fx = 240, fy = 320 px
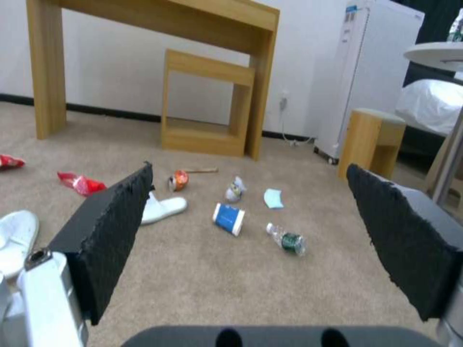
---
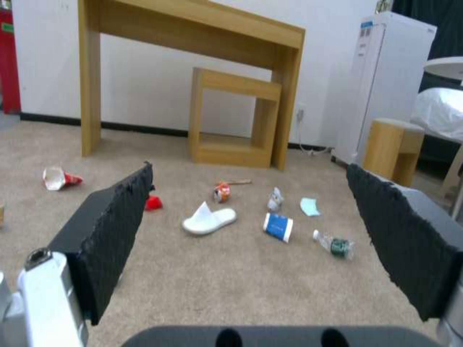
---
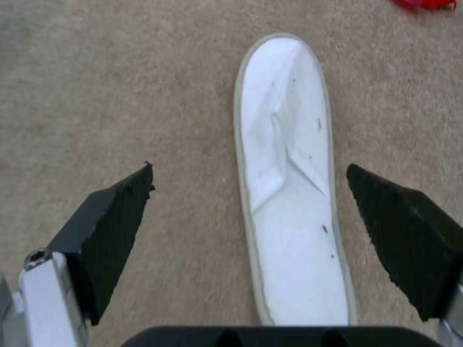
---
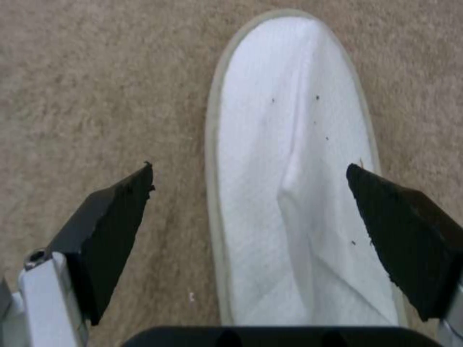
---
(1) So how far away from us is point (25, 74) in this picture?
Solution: about 16.9 centimeters
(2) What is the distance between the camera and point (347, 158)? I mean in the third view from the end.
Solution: about 213.1 centimeters
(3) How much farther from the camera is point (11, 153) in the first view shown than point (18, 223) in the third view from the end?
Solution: 30.7 centimeters
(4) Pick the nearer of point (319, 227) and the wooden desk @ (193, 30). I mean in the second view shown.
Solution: point (319, 227)
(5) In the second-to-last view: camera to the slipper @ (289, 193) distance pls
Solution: about 20.9 centimeters
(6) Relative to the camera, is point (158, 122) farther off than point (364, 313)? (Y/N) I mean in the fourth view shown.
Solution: Y
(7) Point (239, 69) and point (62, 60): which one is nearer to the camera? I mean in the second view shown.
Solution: point (62, 60)
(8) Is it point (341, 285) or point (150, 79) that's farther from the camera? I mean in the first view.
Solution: point (150, 79)
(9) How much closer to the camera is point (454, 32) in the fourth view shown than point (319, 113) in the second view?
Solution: 231.1 centimeters
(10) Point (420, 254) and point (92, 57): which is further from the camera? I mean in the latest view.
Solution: point (92, 57)
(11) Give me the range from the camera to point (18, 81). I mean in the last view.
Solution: about 16.7 centimeters
